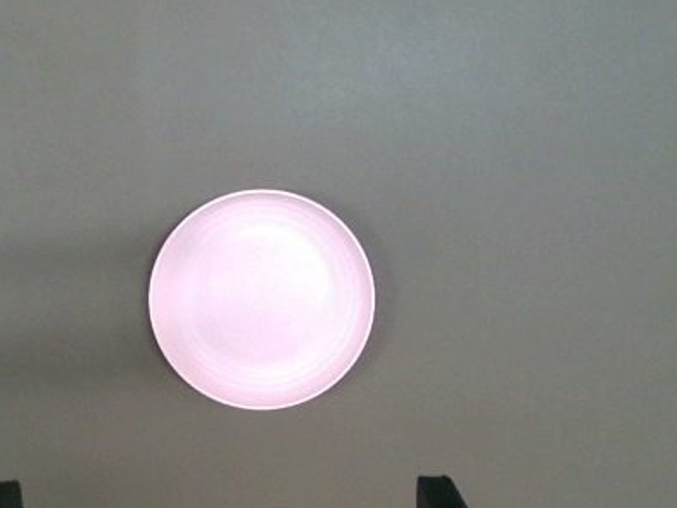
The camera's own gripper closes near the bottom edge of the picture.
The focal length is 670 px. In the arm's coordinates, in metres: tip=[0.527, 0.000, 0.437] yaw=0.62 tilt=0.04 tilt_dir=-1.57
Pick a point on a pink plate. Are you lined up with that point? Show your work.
Pink plate: pixel (263, 296)
Where the gripper would land: (257, 245)
Gap right in the image ≈ 0.003 m
Gap up in the image ≈ -0.047 m
Image right, in the arm's axes = (cos(yaw), sin(yaw)) = (cos(0.62), sin(0.62)) = (0.814, 0.581)
Image up, in the arm's axes = (-sin(yaw), cos(yaw)) = (-0.581, 0.814)
Move = gap right · image right + gap up · image up = 0.003 · (0.814, 0.581) + (-0.047) · (-0.581, 0.814) = (0.030, -0.037) m
Target = tip + move = (0.527, 0.000) + (0.030, -0.037) = (0.557, -0.037) m
Distance to move = √(0.030² + (-0.037)²) = 0.048 m
Lined up (within 0.02 m)? 0.048 ≥ 0.02, so no
